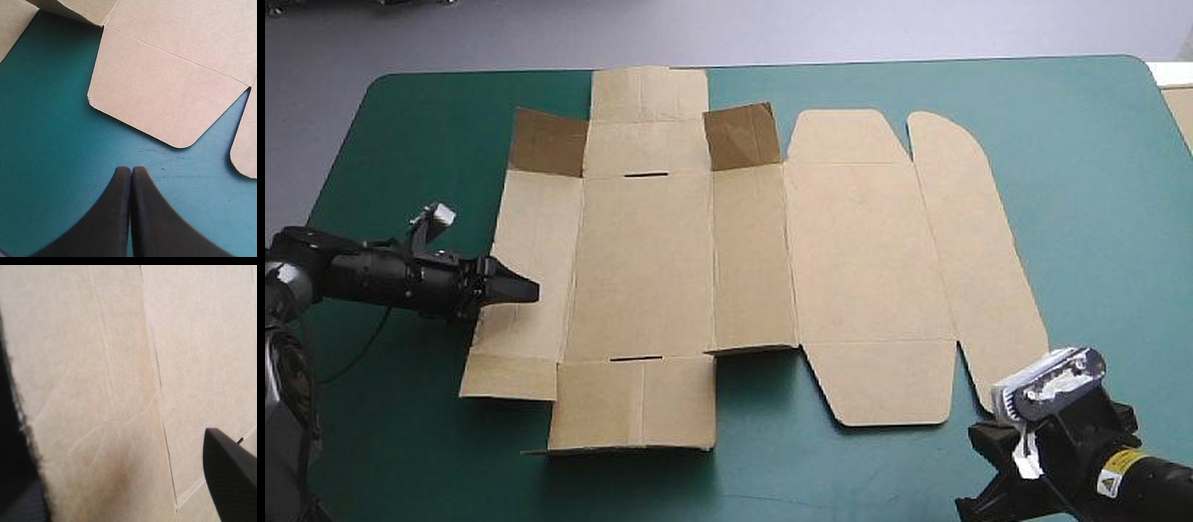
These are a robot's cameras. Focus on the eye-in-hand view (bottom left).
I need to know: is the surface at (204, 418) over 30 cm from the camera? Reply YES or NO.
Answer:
NO
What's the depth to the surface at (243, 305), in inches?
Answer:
The depth is 9.6 in.
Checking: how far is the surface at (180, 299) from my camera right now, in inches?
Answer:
6.9 in, roughly.
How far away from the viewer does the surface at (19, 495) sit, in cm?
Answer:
Around 7.3 cm.
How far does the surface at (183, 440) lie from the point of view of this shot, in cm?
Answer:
The camera is 19.2 cm from the surface at (183, 440).
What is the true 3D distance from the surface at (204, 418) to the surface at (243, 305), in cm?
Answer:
About 11.8 cm, straight-line.
